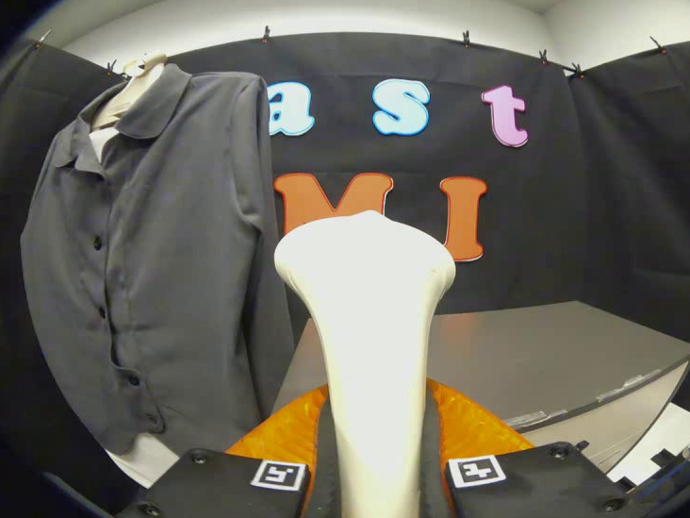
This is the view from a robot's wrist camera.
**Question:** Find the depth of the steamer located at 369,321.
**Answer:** 119 millimeters.

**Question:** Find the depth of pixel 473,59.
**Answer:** 937 millimeters.

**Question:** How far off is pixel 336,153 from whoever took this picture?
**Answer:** 995 millimeters.

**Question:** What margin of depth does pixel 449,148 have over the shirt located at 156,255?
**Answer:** 675 millimeters.

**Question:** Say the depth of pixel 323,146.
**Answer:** 991 millimeters.

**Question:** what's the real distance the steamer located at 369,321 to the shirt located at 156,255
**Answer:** 300 millimeters.

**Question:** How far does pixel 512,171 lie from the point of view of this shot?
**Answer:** 989 millimeters.

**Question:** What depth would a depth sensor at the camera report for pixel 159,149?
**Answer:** 307 millimeters.

